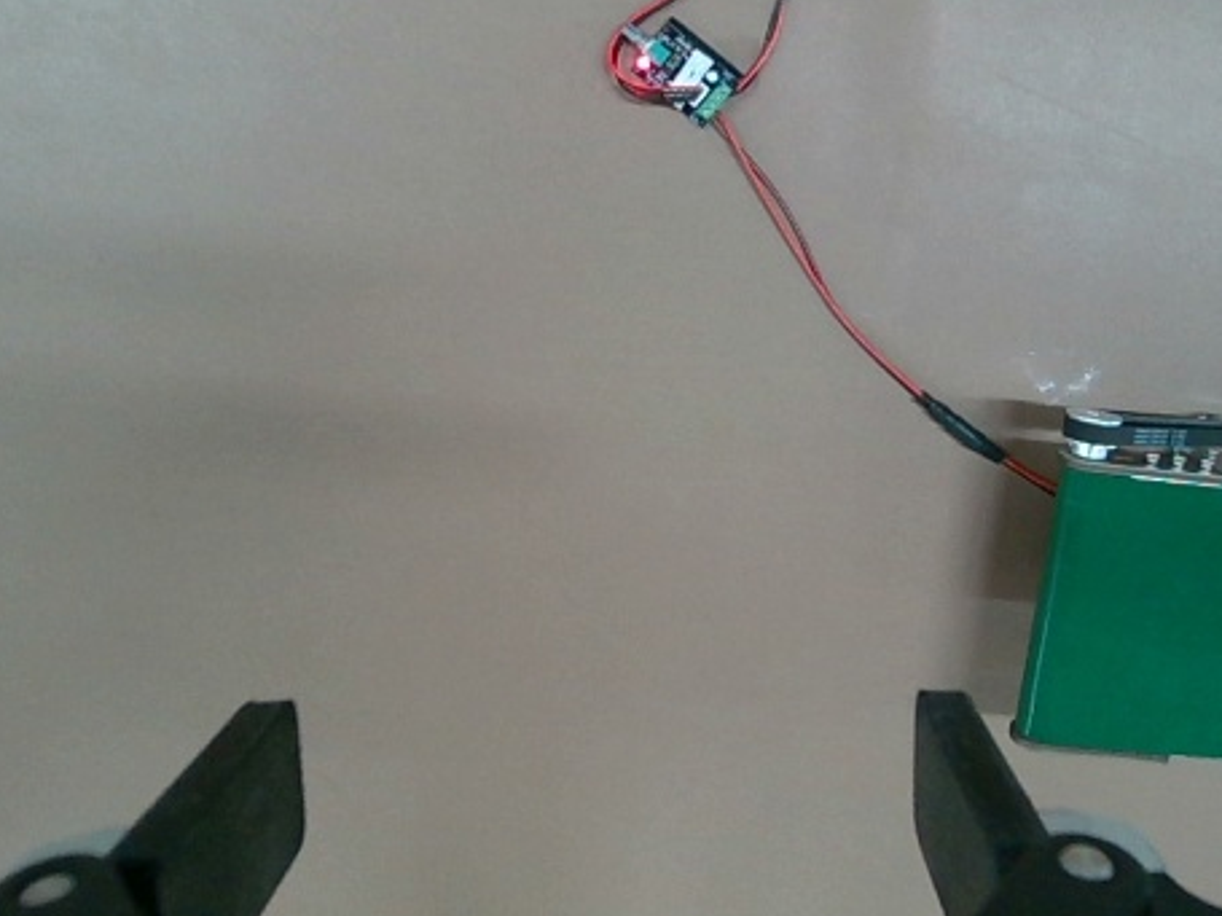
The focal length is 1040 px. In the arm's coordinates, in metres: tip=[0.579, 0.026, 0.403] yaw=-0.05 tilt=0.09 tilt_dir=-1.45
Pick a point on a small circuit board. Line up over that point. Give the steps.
Small circuit board: at (675, 60)
Where the gripper would land: (649, 309)
Gap right in the image ~ 0.018 m
Gap up in the image ~ 0.131 m
Image right, in the arm's axes = (cos(yaw), sin(yaw)) = (cos(-0.05), sin(-0.05)) = (0.999, -0.050)
Image up, in the arm's axes = (-sin(yaw), cos(yaw)) = (0.050, 0.999)
Move = gap right * image right + gap up * image up = 0.018 * (0.999, -0.050) + 0.131 * (0.050, 0.999) = (0.025, 0.130) m
New position = tip + move = (0.579, 0.026) + (0.025, 0.130) = (0.604, 0.156) m
Length of the move = sqrt(0.025**2 + 0.130**2) = 0.132 m
Lined up to begin with (within 0.02 m)? 0.132 >= 0.02, so no
